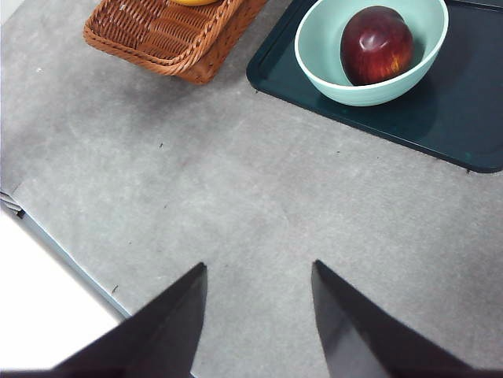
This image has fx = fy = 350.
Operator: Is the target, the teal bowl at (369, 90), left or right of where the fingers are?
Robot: Right, that's it.
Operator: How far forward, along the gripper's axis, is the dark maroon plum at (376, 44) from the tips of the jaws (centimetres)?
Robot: Looks like 20.3 centimetres.
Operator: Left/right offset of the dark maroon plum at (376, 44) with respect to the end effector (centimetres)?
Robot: Looks like 9.5 centimetres right.
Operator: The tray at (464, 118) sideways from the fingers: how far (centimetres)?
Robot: 17.0 centimetres right, more or less.
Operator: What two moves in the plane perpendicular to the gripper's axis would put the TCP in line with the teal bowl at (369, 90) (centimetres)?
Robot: It's 8.5 centimetres right and 4.4 centimetres up in the gripper's frame.
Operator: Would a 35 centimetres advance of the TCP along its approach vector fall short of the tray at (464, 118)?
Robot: Nope.
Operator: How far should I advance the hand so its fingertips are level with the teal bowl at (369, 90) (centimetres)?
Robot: 17.6 centimetres more.
